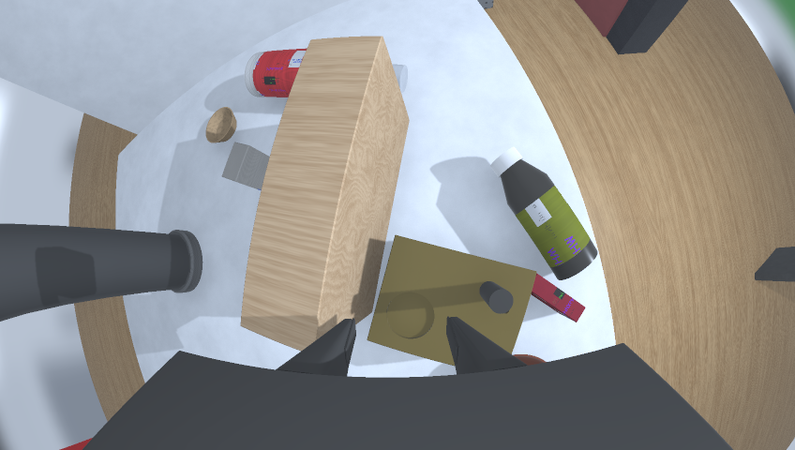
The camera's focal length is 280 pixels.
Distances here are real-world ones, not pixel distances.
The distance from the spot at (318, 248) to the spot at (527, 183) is 17.5cm.
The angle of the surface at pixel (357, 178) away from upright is 0°.
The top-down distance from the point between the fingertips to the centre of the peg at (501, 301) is 5.3cm.
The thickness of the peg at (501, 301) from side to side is 1.4cm.
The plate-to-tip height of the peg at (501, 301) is 4.7cm.
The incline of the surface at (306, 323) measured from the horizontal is 0°.
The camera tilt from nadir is 11°.
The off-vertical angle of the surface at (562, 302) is 90°.
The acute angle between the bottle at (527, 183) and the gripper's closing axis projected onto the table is 57°.
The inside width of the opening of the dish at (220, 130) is 5.1cm.
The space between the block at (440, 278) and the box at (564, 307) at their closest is 0.5cm.
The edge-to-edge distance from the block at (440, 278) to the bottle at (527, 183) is 2.5cm.
